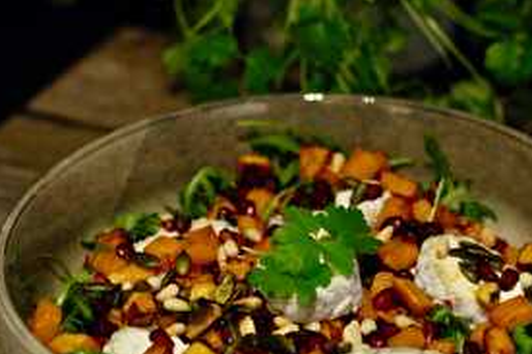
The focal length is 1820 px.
camera depth of the parsley sprig located at column 312, row 252 (m): 0.625
the bowl interior z-depth (m): 0.733
